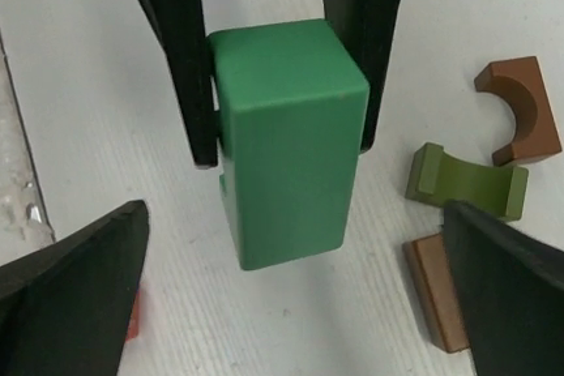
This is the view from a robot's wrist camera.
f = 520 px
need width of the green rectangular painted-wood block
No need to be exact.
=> 3 centimetres
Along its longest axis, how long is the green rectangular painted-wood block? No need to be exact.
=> 7 centimetres
